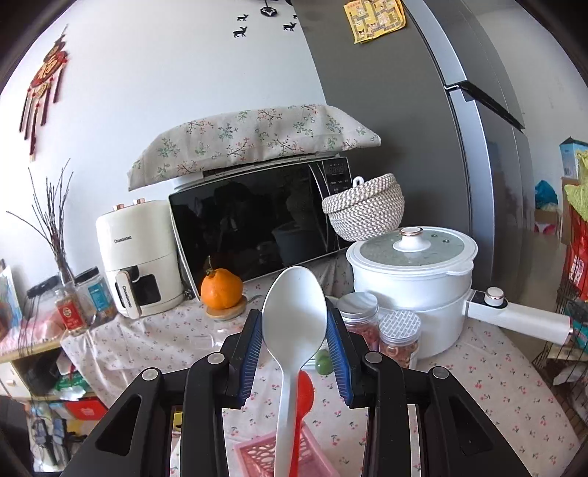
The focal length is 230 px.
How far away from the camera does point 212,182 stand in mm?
438

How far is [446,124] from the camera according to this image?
1.255 feet

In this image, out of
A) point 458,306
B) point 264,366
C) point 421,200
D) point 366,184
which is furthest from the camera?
point 421,200

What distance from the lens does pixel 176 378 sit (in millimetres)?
65

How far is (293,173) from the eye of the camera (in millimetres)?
499

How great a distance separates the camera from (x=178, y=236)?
43.7cm

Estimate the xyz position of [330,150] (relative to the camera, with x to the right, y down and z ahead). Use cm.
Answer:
(8.3, -25.6, 49.0)

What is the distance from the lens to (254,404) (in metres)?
0.310

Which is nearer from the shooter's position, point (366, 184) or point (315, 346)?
point (315, 346)

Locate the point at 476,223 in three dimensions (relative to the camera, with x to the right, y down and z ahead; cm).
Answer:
(43.0, -8.4, 40.9)

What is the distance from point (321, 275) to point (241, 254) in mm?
232

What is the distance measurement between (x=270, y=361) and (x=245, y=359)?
36.7cm

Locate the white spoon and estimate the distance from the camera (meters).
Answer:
(294, 315), 0.130 meters

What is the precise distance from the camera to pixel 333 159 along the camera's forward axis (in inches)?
20.62

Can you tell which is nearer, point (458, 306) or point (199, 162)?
point (458, 306)

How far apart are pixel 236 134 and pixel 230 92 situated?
464 mm

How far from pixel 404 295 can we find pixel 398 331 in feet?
0.173

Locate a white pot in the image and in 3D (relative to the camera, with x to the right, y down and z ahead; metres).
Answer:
(411, 271), at (0.149, 0.017, 0.264)

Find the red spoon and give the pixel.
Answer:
[303,396]

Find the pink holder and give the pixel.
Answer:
[257,455]

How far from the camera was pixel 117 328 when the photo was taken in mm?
447
